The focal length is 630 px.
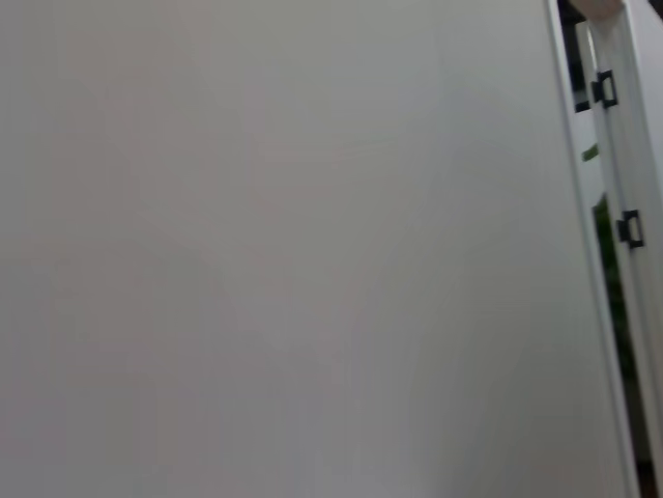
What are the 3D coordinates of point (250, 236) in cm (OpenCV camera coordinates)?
(-5.3, -1.1, 44.8)

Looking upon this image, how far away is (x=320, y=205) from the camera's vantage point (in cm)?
48.9

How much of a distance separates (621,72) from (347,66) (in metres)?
0.290

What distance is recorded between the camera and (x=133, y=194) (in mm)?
397

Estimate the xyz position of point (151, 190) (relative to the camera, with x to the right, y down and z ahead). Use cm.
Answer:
(-11.0, -3.9, 40.4)

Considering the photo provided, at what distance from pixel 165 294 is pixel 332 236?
145mm

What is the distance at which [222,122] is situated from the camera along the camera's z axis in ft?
1.431

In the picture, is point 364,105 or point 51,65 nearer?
point 51,65

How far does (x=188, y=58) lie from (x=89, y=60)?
6.6 centimetres

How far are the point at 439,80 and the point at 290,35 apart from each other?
0.171 metres

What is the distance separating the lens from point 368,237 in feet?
1.692

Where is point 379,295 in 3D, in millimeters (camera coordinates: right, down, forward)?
(45, 36, 515)

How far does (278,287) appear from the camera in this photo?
46.0 cm

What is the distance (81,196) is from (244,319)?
135mm

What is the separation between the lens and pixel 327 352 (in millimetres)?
479

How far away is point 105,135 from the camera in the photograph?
385 mm

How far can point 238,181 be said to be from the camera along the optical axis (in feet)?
1.455

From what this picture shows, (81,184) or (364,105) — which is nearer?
(81,184)

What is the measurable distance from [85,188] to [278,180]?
0.456 ft

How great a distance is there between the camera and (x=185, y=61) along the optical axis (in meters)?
0.419
